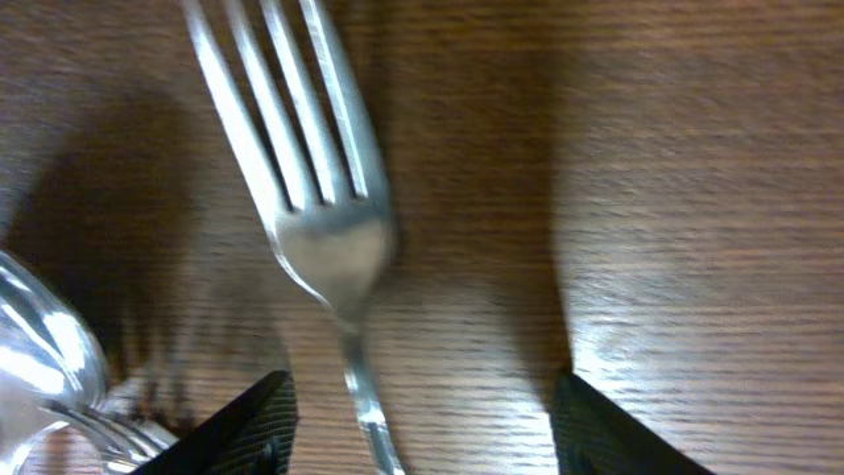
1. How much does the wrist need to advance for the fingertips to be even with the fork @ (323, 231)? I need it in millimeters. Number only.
6
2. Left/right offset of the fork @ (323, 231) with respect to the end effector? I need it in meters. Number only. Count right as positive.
-0.019
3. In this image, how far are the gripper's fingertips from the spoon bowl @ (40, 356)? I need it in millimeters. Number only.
79
